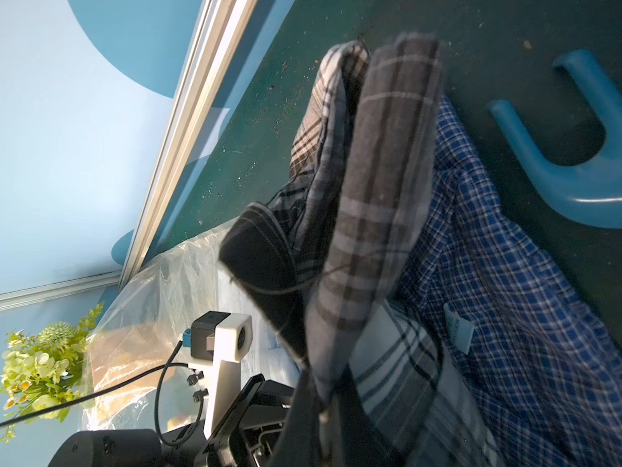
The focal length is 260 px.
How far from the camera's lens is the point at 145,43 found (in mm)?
256

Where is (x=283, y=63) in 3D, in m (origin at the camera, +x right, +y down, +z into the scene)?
(-0.031, -0.179, 0.290)

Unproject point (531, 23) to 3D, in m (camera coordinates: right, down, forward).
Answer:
(0.121, -0.108, 0.140)

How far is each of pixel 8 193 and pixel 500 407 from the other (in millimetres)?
630

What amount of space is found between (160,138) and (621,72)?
1.537ft

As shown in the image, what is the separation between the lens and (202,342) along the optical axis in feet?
0.716

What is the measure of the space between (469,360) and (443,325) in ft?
0.074

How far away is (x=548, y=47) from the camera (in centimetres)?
13.6

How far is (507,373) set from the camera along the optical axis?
0.142 meters

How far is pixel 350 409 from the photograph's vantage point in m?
0.070

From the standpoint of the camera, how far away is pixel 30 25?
0.705 feet

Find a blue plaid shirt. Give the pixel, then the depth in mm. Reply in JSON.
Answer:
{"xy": [526, 323], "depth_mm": 123}

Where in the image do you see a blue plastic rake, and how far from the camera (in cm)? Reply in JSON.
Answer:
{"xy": [606, 162], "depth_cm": 11.2}

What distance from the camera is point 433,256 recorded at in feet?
0.510

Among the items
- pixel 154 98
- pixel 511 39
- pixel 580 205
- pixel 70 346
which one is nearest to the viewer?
pixel 580 205

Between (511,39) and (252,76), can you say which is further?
(252,76)

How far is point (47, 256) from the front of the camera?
2.011 ft

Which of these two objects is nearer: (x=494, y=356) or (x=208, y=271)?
(x=494, y=356)

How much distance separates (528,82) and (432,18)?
77mm
